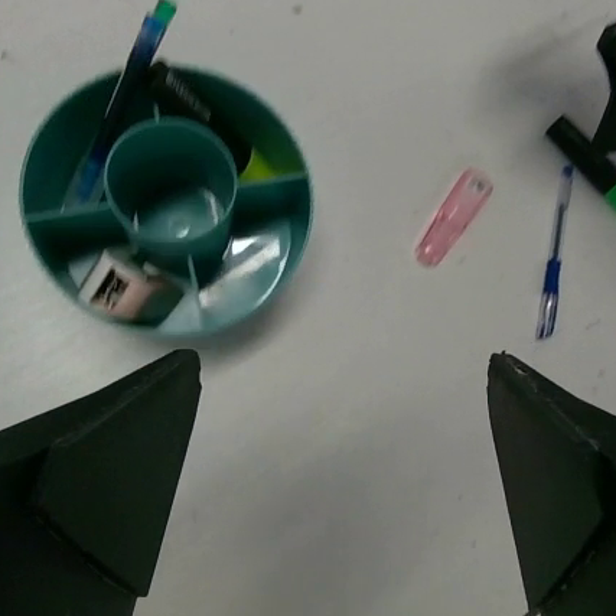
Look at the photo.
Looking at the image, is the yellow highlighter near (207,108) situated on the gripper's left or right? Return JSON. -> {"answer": "left"}
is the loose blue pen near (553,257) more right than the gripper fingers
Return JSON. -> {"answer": true}
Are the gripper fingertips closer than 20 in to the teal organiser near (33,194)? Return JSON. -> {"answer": true}
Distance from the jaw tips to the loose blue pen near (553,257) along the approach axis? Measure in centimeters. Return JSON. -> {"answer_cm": 23.7}
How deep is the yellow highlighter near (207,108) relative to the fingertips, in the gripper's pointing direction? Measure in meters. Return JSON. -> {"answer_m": 0.200}
